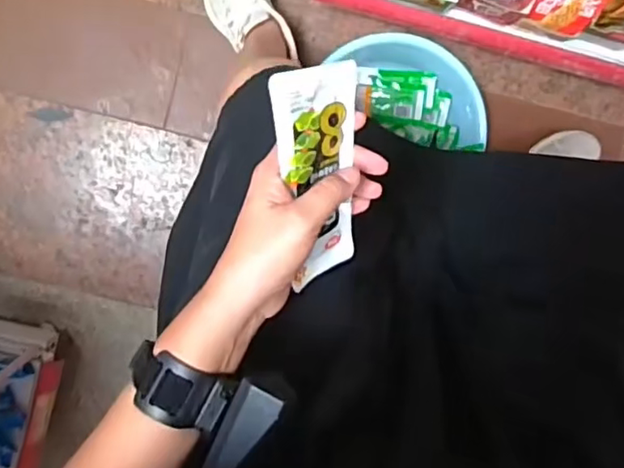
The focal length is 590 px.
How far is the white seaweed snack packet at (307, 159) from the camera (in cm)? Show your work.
Opposite edges: (310, 67), (334, 268)
Actual size ≈ 13.7 cm
Apparent size = √((334 − 310)² + (268 − 67)²) = 202 px
Depth = focal length × actual size ÷ apparent size = 590 × 13.7 ÷ 202 = 40.0 cm
